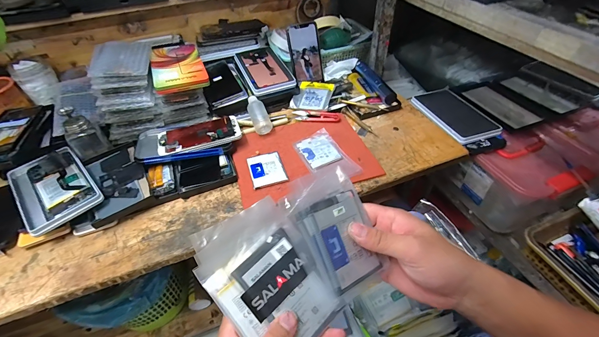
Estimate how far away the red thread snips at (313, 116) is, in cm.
62.8
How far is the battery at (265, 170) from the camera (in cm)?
53.1
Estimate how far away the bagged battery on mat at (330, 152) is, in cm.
54.5
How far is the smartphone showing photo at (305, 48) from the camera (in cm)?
69.3
